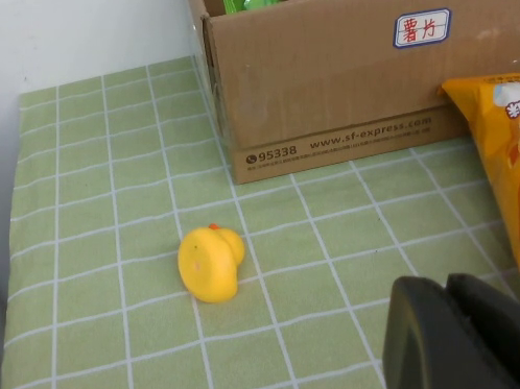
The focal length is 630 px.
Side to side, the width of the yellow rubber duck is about 4.2 cm.
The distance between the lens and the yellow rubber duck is 41.1 cm.
